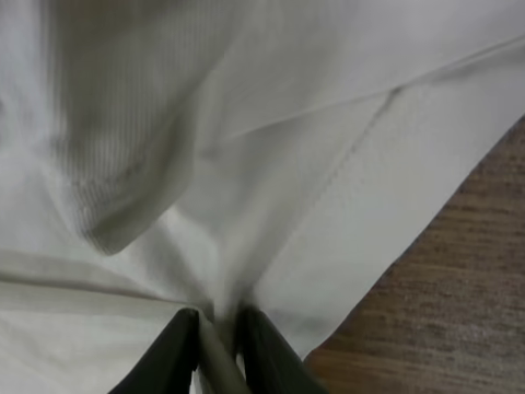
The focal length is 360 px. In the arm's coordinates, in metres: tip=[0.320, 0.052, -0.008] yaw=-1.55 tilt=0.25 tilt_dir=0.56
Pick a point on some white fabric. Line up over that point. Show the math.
White fabric: at (242, 138)
Going straight down, the gripper lands at: (222, 318)
Offset right in the image ≈ 0.005 m
Offset up in the image ≈ 0.050 m
Image right, in the arm's axes = (cos(yaw), sin(yaw)) = (cos(-1.55), sin(-1.55)) = (0.021, -1.000)
Image up, in the arm's axes = (-sin(yaw), cos(yaw)) = (1.000, 0.021)
Move = offset right × image right + offset up × image up = 0.005 × (0.021, -1.000) + 0.050 × (1.000, 0.021) = (0.050, -0.004) m
Target = tip + move = (0.320, 0.052) + (0.050, -0.004) = (0.370, 0.048) m
Distance to move = √(0.050² + (-0.004)²) = 0.050 m
Lined up before moving (within 0.02 m)? 0.050 ≥ 0.02, so no
